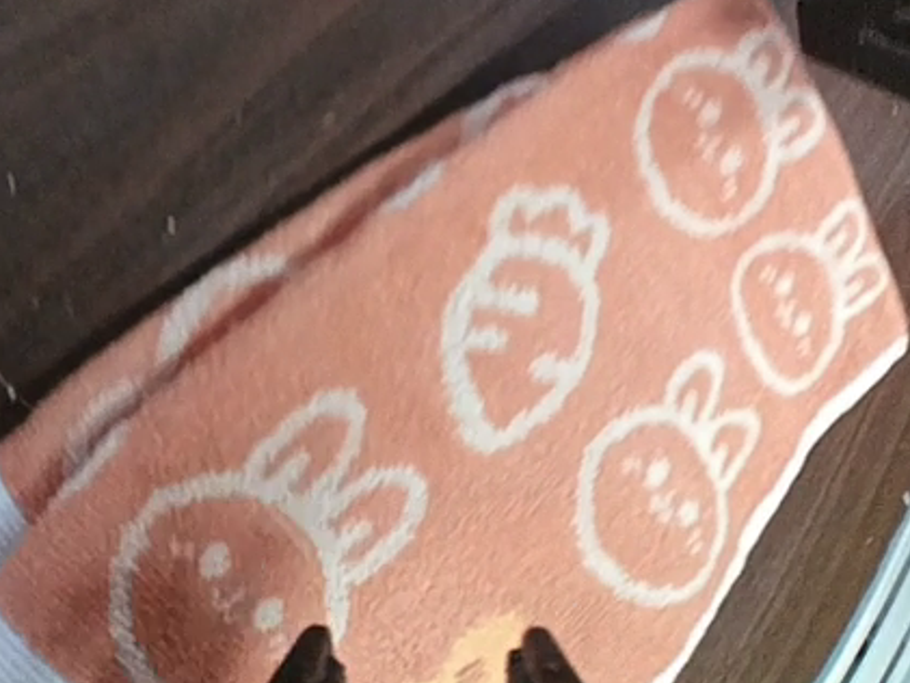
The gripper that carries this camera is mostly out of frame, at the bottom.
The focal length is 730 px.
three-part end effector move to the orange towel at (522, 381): Right by 0.8 inches, up by 0.2 inches, forward by 2.6 inches
